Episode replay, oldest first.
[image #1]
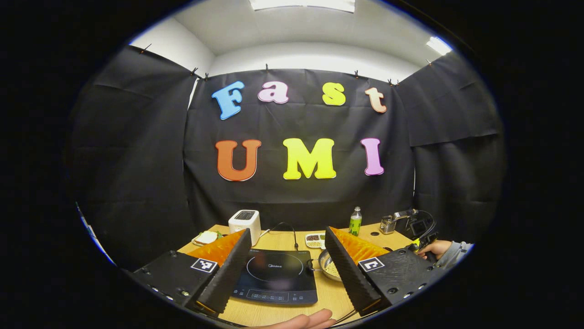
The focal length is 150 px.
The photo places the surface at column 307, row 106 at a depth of 94 centimeters.
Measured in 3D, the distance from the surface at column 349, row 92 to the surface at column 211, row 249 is 126 centimeters.
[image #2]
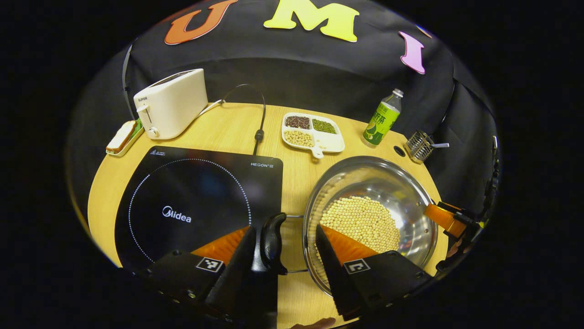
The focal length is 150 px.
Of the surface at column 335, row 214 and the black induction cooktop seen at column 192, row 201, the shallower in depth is the black induction cooktop seen at column 192, row 201.
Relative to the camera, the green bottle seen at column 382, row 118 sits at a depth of 29 centimeters.
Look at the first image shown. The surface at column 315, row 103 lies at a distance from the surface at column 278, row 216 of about 92 centimeters.
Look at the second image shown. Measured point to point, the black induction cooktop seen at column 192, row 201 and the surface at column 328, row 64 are 58 centimeters apart.
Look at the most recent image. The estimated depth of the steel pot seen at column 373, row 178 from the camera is 22 centimeters.
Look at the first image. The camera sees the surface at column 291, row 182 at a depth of 91 centimeters.
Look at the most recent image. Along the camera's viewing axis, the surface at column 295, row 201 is 22 centimeters out.
